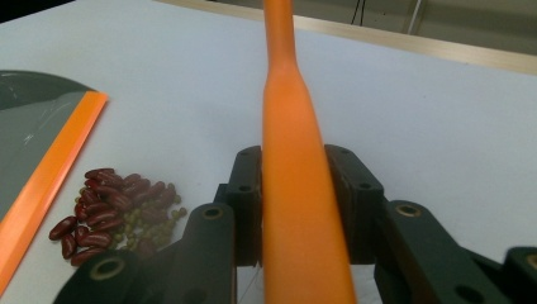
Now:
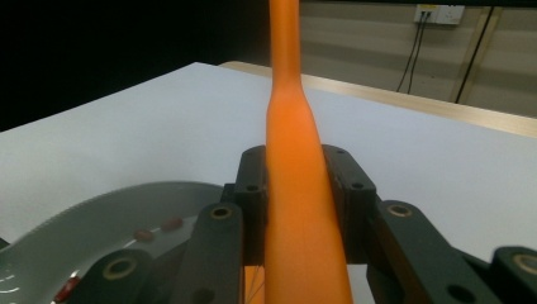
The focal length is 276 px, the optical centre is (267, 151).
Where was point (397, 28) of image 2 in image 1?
out of view
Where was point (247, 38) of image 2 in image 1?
out of view
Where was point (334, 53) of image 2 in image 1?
out of view
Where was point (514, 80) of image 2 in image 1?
[459, 15]
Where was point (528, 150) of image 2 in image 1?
[397, 61]
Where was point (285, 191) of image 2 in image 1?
moved
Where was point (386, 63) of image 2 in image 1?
[339, 0]
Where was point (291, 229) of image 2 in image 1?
moved
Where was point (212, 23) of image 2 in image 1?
out of view
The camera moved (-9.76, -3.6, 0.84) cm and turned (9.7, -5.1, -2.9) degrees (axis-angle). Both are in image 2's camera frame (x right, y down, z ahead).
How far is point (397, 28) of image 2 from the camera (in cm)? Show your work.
Same point in image 1: out of view, so can't triangulate
Depth ≈ 123.2 cm
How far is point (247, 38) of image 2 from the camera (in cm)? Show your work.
Same point in image 1: out of view, so can't triangulate
Depth ≈ 125.5 cm
